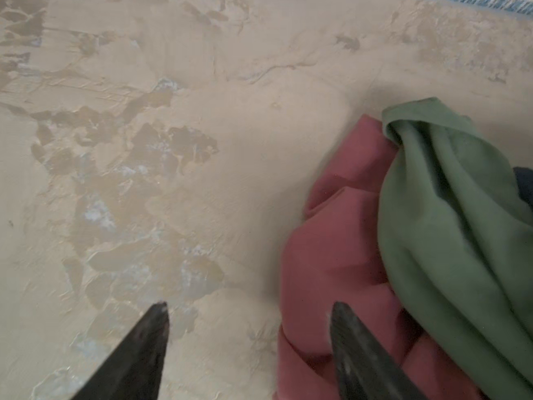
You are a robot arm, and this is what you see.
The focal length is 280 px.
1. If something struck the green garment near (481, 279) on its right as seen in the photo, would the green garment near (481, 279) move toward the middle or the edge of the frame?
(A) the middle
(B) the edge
(A) the middle
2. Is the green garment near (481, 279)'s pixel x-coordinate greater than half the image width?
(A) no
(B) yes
(B) yes
